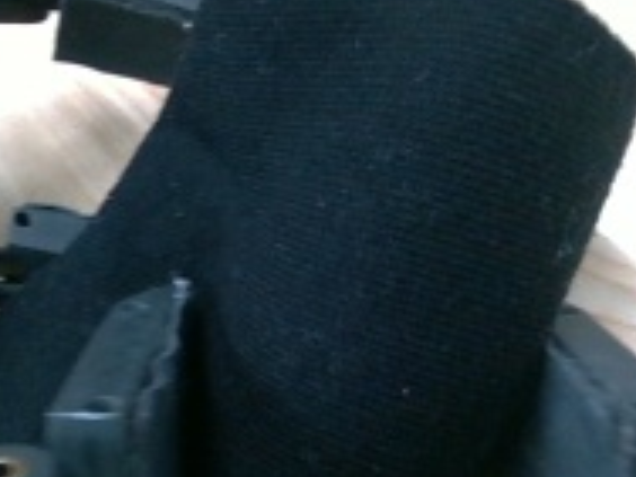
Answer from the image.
I need to know if point (x=150, y=15) is closer than 0.07 m to the camera. nope
From the camera's point of view, is point (x=180, y=99) or the cloth near (x=377, y=231) farther away? point (x=180, y=99)
From the cloth near (x=377, y=231), how far is point (x=586, y=282)? (in meters) 0.057 m
Point (x=586, y=282) or point (x=390, y=245), which one's closer? point (x=390, y=245)
What is the Euclidean distance between point (x=593, y=431) and point (x=607, y=421)? (in meters) 0.003 m
What is the depth value of point (x=607, y=421)? (in meters) 0.069 m
is point (x=262, y=164) closer than 0.05 m to the camera nope
From where this photo was taken, how far away is point (x=593, y=431)? (in meters) 0.072 m
